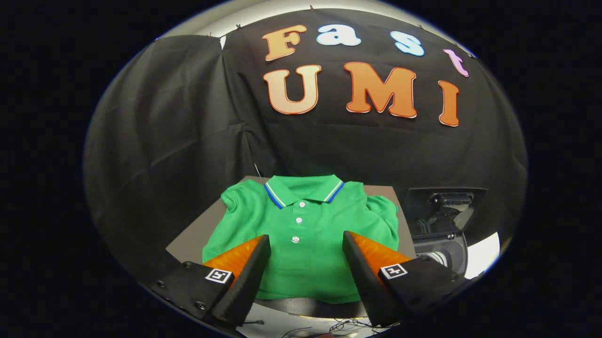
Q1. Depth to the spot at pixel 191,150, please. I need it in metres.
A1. 0.639 metres

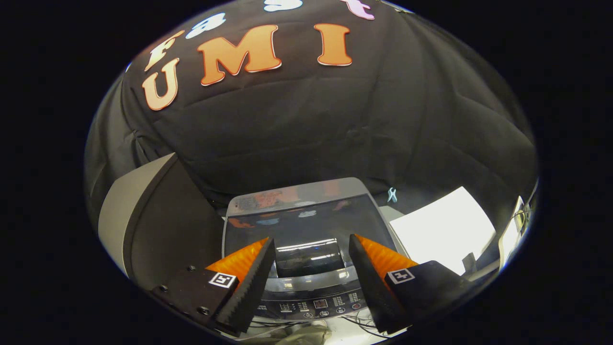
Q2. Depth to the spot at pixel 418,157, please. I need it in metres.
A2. 0.850 metres

